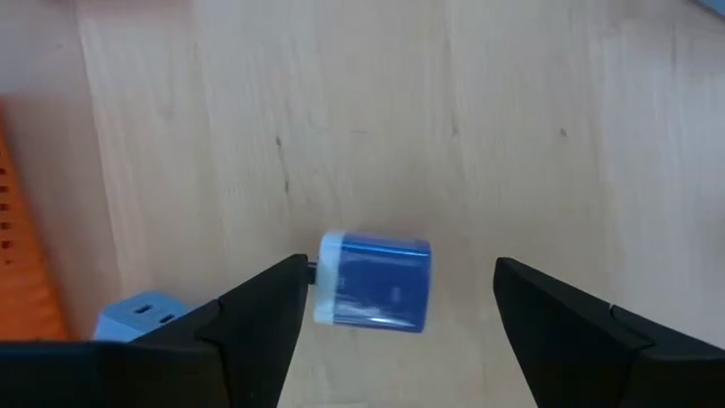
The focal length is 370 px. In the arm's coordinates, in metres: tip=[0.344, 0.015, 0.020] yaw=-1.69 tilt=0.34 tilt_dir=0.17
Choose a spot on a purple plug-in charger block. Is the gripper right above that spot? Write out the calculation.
Purple plug-in charger block: pixel (374, 268)
Where the gripper would land: (399, 270)
Gap right in the picture ≈ -0.007 m
Gap up in the picture ≈ 0.000 m
Picture right, in the arm's axes = (cos(yaw), sin(yaw)) = (cos(-1.69), sin(-1.69)) = (-0.119, -0.993)
Picture up, in the arm's axes = (-sin(yaw), cos(yaw)) = (0.993, -0.119)
Move = gap right * picture right + gap up * picture up = -0.007 * (-0.119, -0.993) + 0.000 * (0.993, -0.119) = (0.001, 0.007) m
New position = tip + move = (0.344, 0.015) + (0.001, 0.007) = (0.345, 0.022) m
Length of the move = sqrt(0.001^2 + 0.007^2) = 0.007 m
Lined up (within 0.02 m)? 0.007 < 0.02, so yes
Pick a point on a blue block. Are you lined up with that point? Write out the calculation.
Blue block: pixel (134, 316)
Where the gripper would land: (399, 270)
Gap right in the picture ≈ -0.092 m
Gap up in the picture ≈ -0.019 m
Picture right, in the arm's axes = (cos(yaw), sin(yaw)) = (cos(-1.69), sin(-1.69)) = (-0.119, -0.993)
Picture up, in the arm's axes = (-sin(yaw), cos(yaw)) = (0.993, -0.119)
Move = gap right * picture right + gap up * picture up = -0.092 * (-0.119, -0.993) + (-0.019) * (0.993, -0.119) = (-0.008, 0.094) m
New position = tip + move = (0.344, 0.015) + (-0.008, 0.094) = (0.336, 0.109) m
Length of the move = sqrt((-0.008)^2 + 0.094^2) = 0.094 m
Lined up (within 0.02 m)? 0.094 >= 0.02, so no
